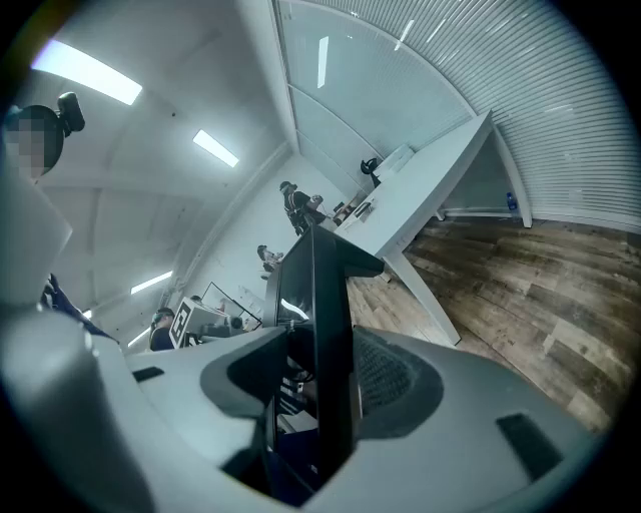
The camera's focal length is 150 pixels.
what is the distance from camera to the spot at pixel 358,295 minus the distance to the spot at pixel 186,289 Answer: -7.1ft
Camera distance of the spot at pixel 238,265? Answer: 13.0ft
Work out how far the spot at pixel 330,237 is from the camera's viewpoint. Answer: 0.4ft
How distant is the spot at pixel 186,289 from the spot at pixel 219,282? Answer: 4.7ft
